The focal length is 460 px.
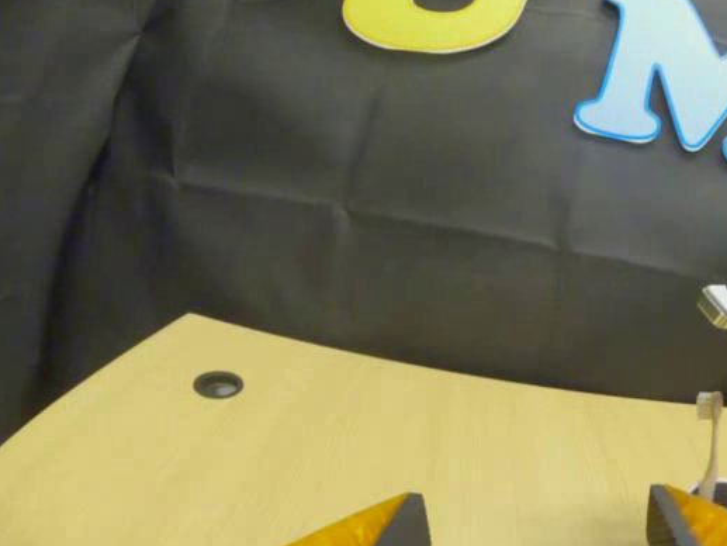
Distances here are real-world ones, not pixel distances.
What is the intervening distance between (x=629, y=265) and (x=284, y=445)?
55.4cm

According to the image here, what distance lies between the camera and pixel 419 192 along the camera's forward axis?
67.8 cm

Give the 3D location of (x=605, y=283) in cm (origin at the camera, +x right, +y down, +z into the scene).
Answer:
(36.2, 1.6, 60.9)

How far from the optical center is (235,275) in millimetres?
817

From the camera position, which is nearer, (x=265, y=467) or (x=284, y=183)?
(x=265, y=467)

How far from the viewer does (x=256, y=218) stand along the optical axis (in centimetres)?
78.0

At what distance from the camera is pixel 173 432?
1.321 ft

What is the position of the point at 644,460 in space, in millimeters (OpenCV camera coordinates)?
(291, 240, 382)

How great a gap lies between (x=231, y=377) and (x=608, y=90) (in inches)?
26.90

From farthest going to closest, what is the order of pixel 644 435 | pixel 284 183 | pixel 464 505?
pixel 284 183 → pixel 644 435 → pixel 464 505

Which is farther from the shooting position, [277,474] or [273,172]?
[273,172]

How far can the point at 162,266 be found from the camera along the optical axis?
880 mm

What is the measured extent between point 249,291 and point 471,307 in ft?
1.322

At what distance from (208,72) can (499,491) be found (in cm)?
89.4

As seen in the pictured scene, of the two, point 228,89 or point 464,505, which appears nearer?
point 464,505

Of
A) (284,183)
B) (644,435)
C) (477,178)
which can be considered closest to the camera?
(644,435)

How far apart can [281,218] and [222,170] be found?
16.5 centimetres

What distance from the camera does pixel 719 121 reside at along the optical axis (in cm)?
49.5

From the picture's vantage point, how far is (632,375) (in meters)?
0.620

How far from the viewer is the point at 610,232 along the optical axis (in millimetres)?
592

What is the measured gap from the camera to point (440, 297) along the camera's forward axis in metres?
0.699

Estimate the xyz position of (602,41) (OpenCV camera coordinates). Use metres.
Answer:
(0.321, -0.419, 0.538)

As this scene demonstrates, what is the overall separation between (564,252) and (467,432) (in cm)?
34.7
